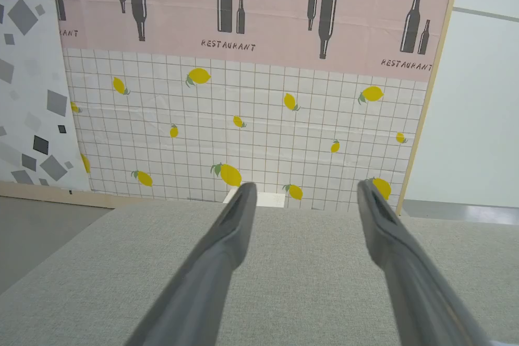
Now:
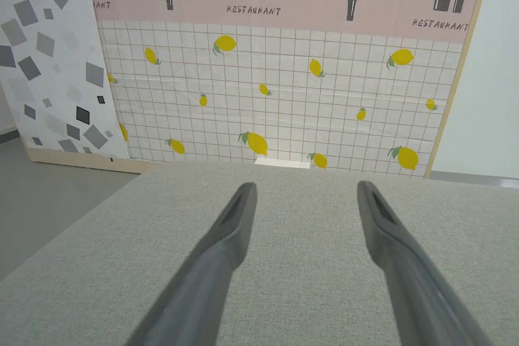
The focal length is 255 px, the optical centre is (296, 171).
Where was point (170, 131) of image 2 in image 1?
[137, 163]
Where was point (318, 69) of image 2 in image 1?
[292, 103]
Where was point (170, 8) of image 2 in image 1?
[142, 39]
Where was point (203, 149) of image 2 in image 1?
[173, 181]
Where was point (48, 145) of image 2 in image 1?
[0, 176]
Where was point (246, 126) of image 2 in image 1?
[219, 158]
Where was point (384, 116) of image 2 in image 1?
[357, 148]
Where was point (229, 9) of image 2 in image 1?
[204, 43]
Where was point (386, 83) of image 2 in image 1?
[358, 117]
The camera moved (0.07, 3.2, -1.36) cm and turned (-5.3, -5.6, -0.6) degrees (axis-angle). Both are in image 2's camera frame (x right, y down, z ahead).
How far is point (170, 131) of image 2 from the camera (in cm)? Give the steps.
Match in image 1: (137, 163)
Lens distortion: small
Corrected for the turn = (137, 163) rotated by (5.3, 5.6, 0.6) degrees = (169, 139)
Shift in y = 139 - 131 = 8 px, too small to triangulate
Depth by eye ~ 104.8 cm
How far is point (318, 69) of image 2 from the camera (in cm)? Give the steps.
Match in image 1: (292, 103)
Lens distortion: small
Corrected for the turn = (292, 103) rotated by (5.3, 5.6, 0.6) degrees = (318, 77)
Shift in y = 77 - 69 = 8 px, too small to triangulate
Depth by eye ~ 87.8 cm
